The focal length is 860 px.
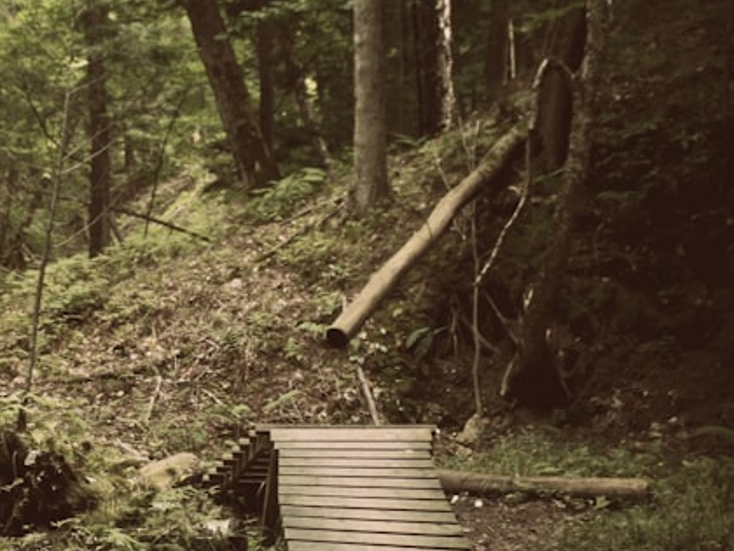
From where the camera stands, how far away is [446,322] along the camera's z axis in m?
13.4

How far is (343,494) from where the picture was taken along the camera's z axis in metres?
8.63

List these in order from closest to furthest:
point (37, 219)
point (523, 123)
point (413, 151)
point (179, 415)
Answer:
point (179, 415) → point (523, 123) → point (413, 151) → point (37, 219)

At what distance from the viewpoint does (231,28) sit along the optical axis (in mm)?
18333

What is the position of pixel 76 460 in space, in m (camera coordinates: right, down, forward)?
(-3.31, 2.12, 9.27)

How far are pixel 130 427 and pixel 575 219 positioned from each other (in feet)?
20.9

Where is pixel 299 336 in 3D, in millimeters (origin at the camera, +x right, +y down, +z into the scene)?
(-1079, 952, 13299)

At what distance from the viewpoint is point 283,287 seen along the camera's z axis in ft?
47.1

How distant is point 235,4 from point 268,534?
1348 centimetres

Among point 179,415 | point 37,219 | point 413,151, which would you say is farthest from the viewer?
point 37,219

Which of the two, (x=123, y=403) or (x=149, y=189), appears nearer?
(x=123, y=403)

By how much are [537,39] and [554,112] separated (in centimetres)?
667

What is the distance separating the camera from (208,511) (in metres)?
9.52

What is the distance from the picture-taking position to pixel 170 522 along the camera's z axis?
864cm

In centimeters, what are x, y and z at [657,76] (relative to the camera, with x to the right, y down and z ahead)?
(433, -306, 1494)

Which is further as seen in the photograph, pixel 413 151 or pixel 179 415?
pixel 413 151

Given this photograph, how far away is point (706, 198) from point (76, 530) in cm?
947

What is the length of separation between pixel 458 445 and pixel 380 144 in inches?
223

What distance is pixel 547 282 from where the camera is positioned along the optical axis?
38.1ft

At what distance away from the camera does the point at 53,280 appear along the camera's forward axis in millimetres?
16068

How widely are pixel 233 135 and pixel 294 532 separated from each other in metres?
11.8

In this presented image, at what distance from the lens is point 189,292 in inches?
578

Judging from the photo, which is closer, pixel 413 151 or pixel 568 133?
pixel 568 133
